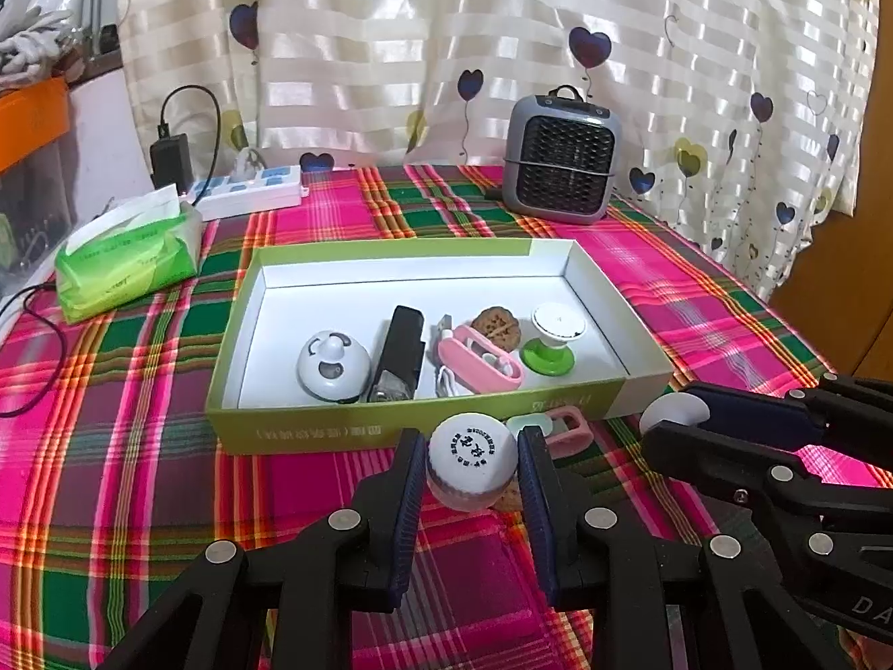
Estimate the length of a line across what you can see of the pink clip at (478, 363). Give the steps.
Actual size ≈ 2.7 cm
Endpoints: (465, 384), (492, 344)
Size in the image = √((492 - 465)² + (384 - 344)²) = 48 px
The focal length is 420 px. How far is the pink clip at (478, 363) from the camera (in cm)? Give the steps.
Depth = focal length · actual size / size in the image = 420 · 2.7 / 48 = 23.6 cm
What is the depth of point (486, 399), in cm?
18.4
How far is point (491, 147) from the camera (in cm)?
54.9
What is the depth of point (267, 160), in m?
0.452
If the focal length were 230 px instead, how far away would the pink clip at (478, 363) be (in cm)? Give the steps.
Depth = focal length · actual size / size in the image = 230 · 2.7 / 48 = 12.9 cm
